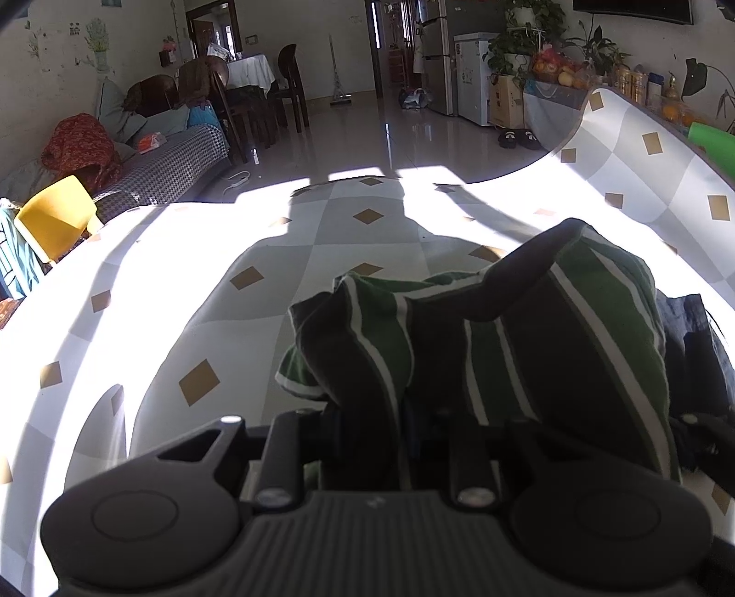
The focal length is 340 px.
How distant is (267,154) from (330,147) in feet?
1.53

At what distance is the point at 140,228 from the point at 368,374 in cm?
81.0

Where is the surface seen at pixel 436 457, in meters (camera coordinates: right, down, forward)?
(0.018, 0.041, 0.092)

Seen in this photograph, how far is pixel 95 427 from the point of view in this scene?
12.90 inches

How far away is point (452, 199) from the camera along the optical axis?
0.70m

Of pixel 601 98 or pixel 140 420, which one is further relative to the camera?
pixel 601 98

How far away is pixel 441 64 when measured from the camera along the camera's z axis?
2.26 metres

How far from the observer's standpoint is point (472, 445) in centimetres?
7.9

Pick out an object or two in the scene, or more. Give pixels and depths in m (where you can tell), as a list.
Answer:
- sofa (174, 166): 1.254 m
- grey-and-white checked cloth (275, 294): 0.434 m
- navy garment (689, 331)
- yellow chair (55, 220)

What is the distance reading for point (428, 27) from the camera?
2.20m

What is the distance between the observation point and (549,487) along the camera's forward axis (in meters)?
0.06

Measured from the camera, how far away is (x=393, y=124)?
8.473 feet

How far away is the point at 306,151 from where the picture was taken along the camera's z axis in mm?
2086

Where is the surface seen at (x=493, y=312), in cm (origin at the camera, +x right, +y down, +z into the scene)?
(6.7, -0.2, 18.5)

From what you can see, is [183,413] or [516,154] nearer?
[183,413]

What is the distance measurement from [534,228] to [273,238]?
1.452 feet

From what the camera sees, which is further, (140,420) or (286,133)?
(286,133)

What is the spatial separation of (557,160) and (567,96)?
44.34 inches
